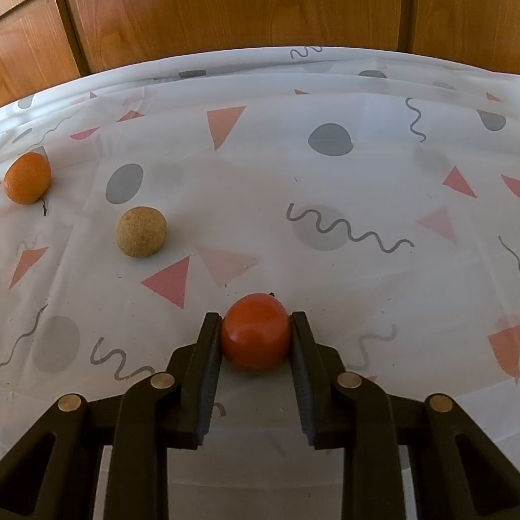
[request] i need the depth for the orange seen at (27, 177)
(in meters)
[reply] 0.173 meters
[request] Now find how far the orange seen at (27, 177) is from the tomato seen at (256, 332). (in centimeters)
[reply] 19.2 centimeters
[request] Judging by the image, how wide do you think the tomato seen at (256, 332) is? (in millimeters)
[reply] 24 millimeters
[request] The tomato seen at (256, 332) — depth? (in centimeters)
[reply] 10.0 centimeters
